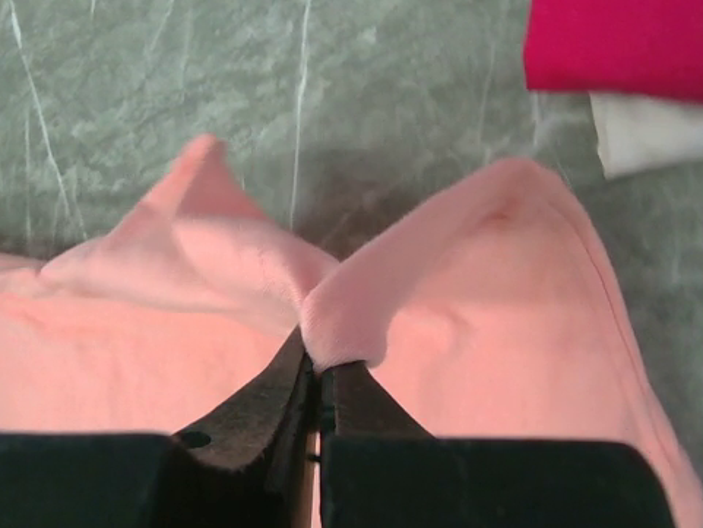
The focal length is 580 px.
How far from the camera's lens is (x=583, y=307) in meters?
0.23

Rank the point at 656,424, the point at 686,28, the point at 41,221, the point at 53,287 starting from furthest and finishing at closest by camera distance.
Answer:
the point at 41,221 > the point at 53,287 > the point at 656,424 > the point at 686,28

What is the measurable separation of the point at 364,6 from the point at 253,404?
0.24 m

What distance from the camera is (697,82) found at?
0.18m

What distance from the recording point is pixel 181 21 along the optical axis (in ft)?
1.05

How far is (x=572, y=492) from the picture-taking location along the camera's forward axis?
0.105ft

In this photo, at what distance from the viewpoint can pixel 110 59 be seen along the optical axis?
342mm

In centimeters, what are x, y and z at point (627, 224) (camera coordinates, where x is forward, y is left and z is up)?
(24.0, -11.5, 1.7)

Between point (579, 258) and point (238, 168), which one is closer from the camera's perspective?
point (579, 258)

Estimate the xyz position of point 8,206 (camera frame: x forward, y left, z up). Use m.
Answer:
(0.380, 0.230, 0.038)

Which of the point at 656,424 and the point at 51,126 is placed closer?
the point at 656,424

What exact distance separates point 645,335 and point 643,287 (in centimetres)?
2.0

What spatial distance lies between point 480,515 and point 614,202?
238 mm

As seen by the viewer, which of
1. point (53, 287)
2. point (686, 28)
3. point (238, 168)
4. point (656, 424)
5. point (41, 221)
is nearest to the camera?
point (686, 28)

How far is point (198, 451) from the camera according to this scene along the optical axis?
0.229ft

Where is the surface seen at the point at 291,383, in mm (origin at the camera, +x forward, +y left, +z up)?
(100, 10, -21)

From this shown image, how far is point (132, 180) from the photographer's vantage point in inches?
13.33

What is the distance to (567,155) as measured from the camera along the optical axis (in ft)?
0.81

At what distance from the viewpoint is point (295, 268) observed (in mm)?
166

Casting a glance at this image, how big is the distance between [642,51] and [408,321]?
0.14m

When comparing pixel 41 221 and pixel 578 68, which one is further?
pixel 41 221

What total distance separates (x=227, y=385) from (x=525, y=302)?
6.50 inches
